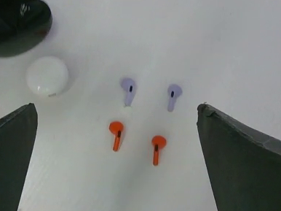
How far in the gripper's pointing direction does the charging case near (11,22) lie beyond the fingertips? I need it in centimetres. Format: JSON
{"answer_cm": 4.8}
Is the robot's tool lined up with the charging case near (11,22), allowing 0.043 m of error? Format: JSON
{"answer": false}
